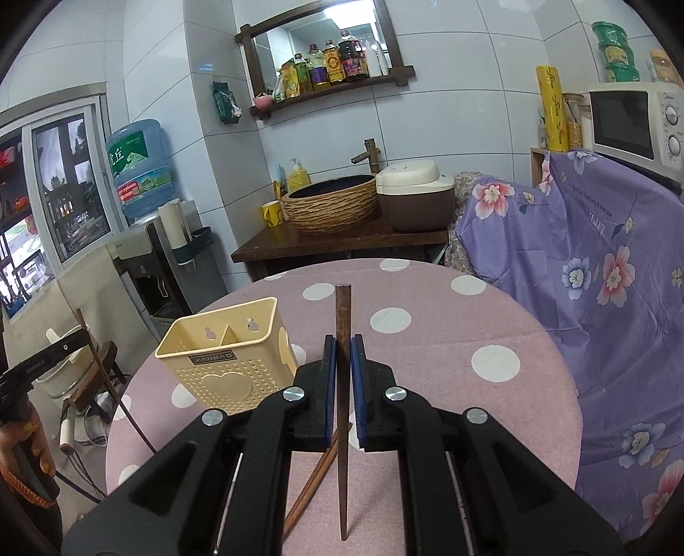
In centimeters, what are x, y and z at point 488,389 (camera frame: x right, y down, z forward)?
(18.4, 14.3, 27.2)

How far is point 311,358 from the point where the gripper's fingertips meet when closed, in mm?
292

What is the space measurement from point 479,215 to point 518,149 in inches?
23.99

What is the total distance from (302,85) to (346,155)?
0.39 metres

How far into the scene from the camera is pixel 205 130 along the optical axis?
80.9 centimetres

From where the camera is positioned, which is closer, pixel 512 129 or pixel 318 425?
pixel 318 425

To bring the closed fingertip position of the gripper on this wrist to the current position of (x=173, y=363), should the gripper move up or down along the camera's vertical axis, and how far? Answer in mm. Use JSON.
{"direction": "down", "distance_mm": 56}

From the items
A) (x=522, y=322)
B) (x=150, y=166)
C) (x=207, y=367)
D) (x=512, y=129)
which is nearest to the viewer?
(x=207, y=367)

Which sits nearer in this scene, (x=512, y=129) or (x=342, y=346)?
(x=342, y=346)

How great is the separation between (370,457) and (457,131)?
118.3 centimetres

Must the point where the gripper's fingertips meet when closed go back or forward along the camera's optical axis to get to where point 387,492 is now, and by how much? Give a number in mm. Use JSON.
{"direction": "forward", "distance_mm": 67}

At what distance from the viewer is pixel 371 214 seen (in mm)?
904

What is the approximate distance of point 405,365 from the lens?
34.8 cm

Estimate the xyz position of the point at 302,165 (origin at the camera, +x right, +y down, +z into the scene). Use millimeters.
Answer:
(-194, -539, 1190)

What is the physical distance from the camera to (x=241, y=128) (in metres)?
1.01

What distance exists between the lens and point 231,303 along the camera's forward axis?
2.006 ft

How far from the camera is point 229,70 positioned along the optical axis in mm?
872

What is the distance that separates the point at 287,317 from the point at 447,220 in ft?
1.73

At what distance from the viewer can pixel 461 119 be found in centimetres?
90.7

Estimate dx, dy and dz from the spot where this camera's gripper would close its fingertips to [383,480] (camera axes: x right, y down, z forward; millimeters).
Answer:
(41, 175, 81)

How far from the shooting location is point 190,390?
0.25 m

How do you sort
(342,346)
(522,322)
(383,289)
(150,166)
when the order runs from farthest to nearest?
(150,166) → (383,289) → (522,322) → (342,346)

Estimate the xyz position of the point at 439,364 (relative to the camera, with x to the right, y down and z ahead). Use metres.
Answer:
(0.135, 0.122, 0.333)

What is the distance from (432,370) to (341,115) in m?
1.11

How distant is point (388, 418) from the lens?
0.236 feet

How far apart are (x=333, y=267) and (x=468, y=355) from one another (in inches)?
16.14
